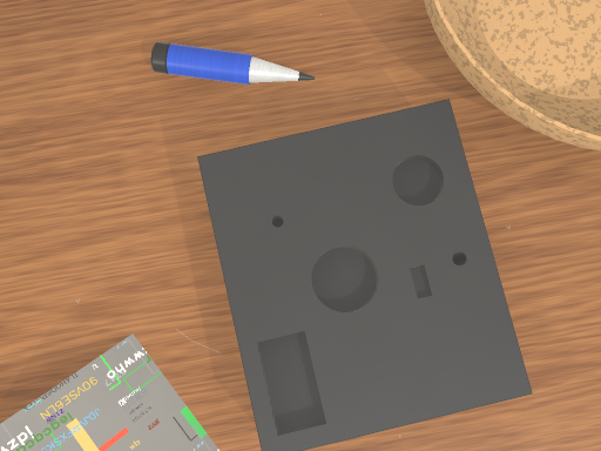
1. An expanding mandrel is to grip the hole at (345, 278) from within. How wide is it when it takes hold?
3.0 centimeters.
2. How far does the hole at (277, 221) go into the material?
0.8 centimeters.
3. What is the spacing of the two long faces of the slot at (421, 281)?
0.7 centimeters.
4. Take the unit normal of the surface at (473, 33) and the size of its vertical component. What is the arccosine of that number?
34°.
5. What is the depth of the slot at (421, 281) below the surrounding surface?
0.4 centimeters.
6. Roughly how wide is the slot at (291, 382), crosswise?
2.2 centimeters.
